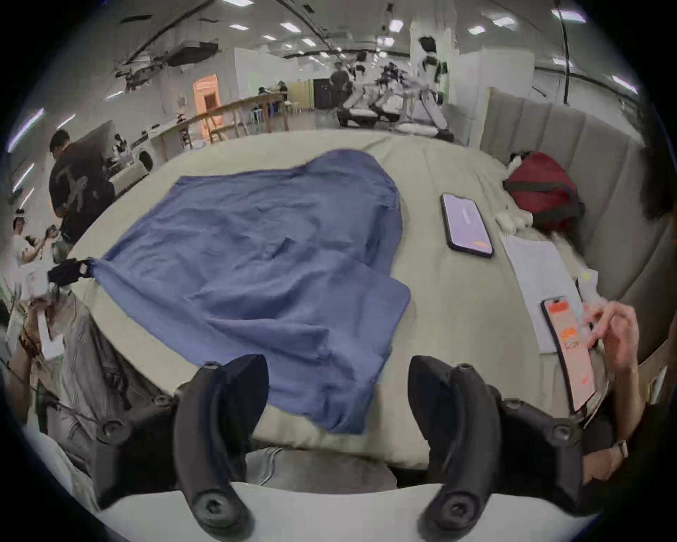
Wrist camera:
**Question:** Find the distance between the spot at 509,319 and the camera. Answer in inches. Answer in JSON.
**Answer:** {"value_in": 7.0}

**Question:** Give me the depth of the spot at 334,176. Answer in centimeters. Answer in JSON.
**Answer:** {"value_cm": 37.1}

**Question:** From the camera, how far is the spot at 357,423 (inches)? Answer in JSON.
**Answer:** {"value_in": 4.9}

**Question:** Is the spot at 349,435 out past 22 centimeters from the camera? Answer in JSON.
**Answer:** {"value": false}

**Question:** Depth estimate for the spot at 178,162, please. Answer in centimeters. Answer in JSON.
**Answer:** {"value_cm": 81.9}

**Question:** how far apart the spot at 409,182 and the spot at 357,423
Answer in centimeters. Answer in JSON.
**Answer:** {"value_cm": 42.7}

